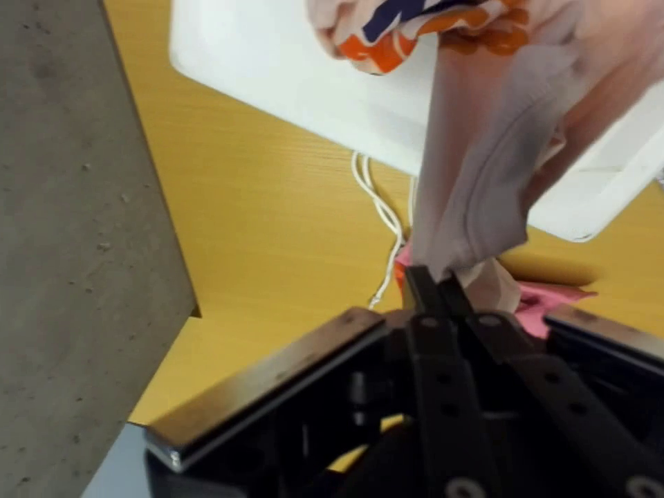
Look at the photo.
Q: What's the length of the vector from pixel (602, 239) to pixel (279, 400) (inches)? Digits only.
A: 22.4
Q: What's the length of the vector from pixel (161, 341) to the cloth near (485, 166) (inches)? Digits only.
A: 27.4
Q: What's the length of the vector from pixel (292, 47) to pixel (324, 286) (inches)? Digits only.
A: 17.3
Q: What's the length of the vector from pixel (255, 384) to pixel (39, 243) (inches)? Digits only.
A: 19.6
